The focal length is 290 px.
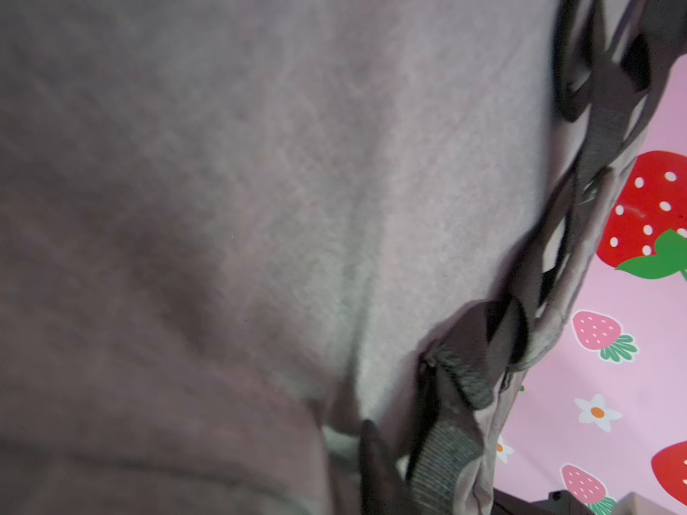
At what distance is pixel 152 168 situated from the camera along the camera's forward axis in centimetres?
4.6

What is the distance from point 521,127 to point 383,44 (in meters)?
0.069

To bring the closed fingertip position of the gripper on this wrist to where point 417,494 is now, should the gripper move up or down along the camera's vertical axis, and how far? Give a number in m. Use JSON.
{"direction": "down", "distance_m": 0.039}

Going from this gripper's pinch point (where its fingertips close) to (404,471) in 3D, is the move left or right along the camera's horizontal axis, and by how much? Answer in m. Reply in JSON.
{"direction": "right", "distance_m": 0.030}

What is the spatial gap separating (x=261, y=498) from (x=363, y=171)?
0.234 feet

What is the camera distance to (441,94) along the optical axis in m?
0.070

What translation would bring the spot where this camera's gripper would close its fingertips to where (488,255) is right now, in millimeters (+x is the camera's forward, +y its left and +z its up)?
(25, -63, 52)

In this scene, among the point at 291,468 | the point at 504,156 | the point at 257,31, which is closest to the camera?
the point at 257,31

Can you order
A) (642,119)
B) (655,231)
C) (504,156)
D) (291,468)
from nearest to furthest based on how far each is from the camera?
(291,468)
(504,156)
(642,119)
(655,231)

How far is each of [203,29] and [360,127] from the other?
0.030 meters

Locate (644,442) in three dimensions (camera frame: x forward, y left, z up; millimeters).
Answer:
(526, -526, -304)

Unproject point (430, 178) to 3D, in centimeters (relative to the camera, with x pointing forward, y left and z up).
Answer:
(7.8, -2.3, 2.0)

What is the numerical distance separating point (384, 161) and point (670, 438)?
75.8cm

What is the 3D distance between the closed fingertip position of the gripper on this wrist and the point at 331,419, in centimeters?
0.4

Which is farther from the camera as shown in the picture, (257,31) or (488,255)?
(488,255)

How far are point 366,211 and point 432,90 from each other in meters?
0.030

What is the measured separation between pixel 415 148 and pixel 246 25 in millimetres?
41

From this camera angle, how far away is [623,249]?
0.517 metres

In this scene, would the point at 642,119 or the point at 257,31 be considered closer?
the point at 257,31

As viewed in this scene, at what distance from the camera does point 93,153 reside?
4.3 centimetres

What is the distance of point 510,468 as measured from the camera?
0.675 metres

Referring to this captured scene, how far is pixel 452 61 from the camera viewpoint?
6.9 centimetres

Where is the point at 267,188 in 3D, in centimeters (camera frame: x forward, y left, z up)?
(5.4, 1.4, 1.2)

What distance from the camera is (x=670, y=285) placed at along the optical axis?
486 mm

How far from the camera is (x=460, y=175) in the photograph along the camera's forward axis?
88mm

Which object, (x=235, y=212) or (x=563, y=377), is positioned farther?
(x=563, y=377)

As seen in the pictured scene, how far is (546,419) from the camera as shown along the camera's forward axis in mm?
618
